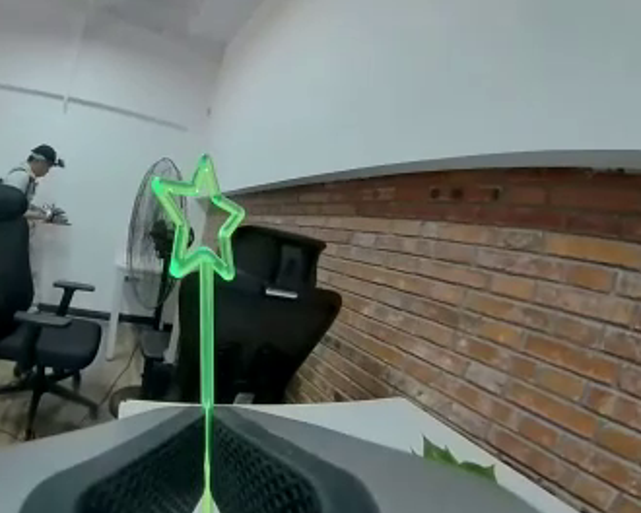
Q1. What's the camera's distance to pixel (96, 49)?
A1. 77.7 inches

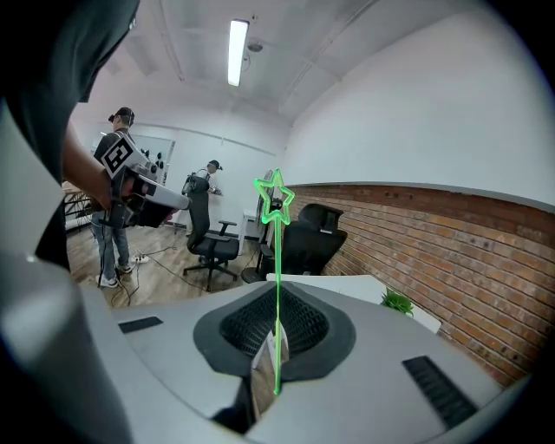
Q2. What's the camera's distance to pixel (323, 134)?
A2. 61.4 inches

